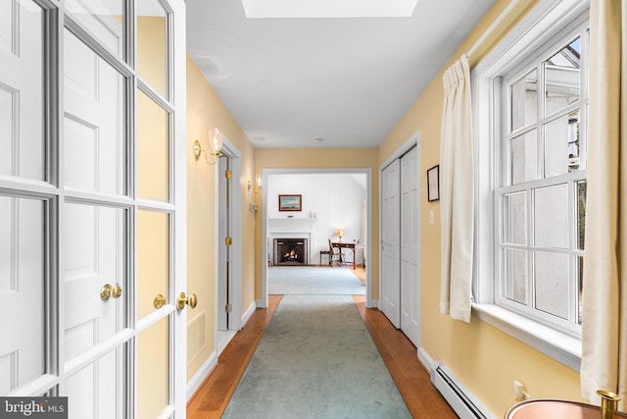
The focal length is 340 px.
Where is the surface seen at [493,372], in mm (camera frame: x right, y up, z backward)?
(962, -871, -1847)

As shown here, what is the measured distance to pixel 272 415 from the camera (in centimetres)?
215

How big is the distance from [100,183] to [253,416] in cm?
189

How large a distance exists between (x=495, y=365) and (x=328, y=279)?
572 centimetres

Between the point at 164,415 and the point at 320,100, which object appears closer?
the point at 164,415

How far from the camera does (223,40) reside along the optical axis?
212 cm

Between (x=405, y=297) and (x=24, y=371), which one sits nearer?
(x=24, y=371)

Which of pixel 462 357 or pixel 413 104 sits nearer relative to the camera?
pixel 462 357

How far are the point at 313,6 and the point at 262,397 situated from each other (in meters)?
2.47

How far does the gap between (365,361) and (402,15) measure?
262 centimetres

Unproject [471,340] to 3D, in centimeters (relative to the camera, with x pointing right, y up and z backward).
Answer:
(96, -79, -209)

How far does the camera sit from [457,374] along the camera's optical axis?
2.29 m

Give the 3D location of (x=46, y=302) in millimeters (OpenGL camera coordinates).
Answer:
(-495, -173, -640)

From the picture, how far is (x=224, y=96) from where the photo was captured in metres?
3.08

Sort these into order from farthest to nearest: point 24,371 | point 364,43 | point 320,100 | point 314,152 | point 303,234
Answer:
point 303,234, point 314,152, point 320,100, point 364,43, point 24,371

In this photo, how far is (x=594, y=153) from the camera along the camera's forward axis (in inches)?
42.2

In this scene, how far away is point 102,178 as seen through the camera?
824 millimetres

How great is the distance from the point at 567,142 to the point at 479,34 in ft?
2.79

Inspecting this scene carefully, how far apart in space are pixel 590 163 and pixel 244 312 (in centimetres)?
384

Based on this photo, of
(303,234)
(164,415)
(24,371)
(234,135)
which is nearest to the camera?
(24,371)

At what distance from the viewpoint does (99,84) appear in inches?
32.1

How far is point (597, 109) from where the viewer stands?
1.06m

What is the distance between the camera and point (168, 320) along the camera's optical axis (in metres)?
1.13
